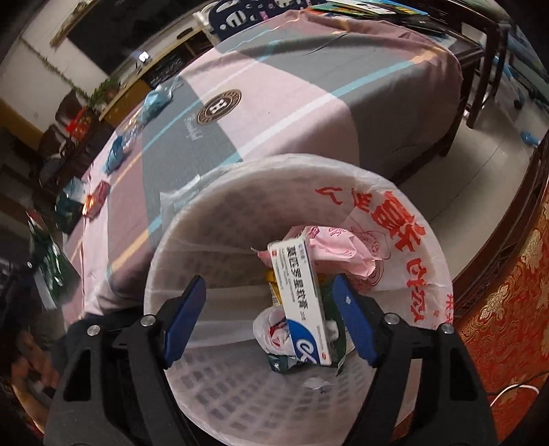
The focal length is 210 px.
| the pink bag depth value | 0.186 m |
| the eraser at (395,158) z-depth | Not found |
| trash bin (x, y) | (405,240) |
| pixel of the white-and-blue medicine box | (300,298) |
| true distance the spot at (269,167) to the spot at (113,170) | 0.437 m |
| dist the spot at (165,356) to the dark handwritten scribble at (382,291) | No dark handwritten scribble in this image |
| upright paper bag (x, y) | No upright paper bag in this image |
